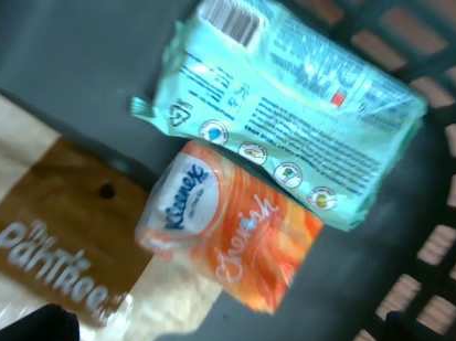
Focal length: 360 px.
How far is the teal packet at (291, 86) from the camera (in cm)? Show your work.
True span: about 5.4 cm
Endpoints: (248, 159), (322, 35)
Span in pixels = sqrt((322 - 248)^2 + (159 - 35)^2) = 144 px
Distance from the camera = focal length * true span / span in pixels = 360 * 5.4 / 144 = 13.5 cm
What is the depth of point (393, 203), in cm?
18.7
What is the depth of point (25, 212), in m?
0.15
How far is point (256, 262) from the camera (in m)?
0.15
